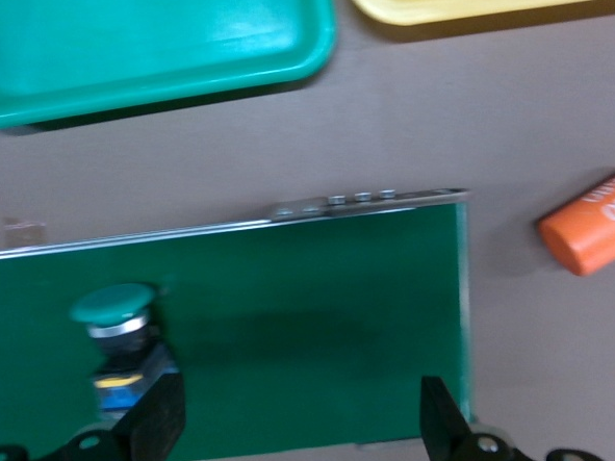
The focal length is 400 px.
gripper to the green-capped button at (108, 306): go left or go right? left
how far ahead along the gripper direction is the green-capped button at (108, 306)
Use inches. 2.2 inches
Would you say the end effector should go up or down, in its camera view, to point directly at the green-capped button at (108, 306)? up
